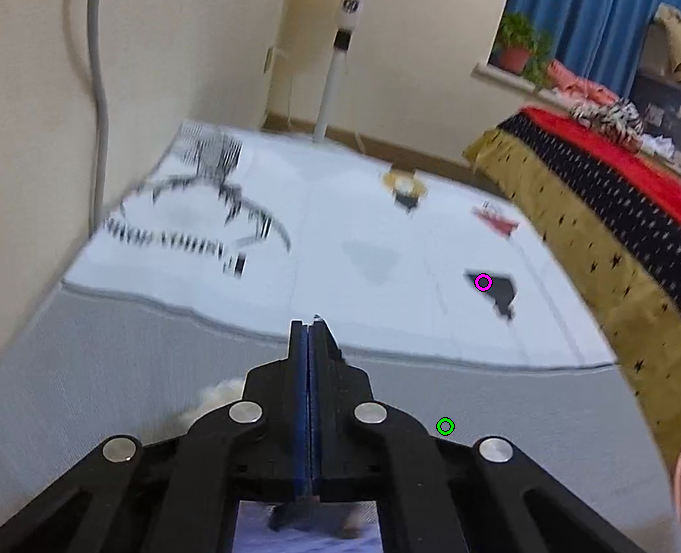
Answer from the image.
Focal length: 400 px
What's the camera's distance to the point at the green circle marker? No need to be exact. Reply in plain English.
The camera is separated from the point at the green circle marker by 231 mm.
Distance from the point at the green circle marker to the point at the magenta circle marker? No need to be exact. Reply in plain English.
Between the point at the magenta circle marker and the point at the green circle marker, the distance is 179 mm.
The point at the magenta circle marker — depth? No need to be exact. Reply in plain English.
The camera's distance to the point at the magenta circle marker comes out to 371 mm.
